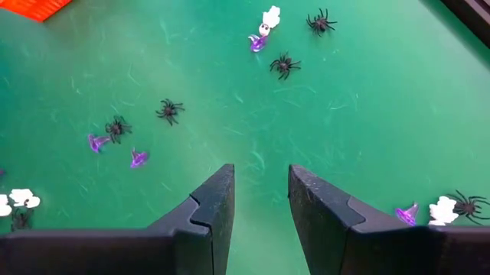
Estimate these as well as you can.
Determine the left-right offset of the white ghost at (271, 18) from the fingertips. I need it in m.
right 0.022
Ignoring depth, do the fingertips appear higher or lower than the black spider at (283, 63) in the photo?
lower
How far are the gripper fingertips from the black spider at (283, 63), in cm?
20.3
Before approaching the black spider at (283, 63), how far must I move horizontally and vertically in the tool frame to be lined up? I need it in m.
right 0.035; up 0.033
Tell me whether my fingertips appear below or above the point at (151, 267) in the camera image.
above
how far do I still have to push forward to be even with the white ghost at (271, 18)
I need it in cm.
22.1
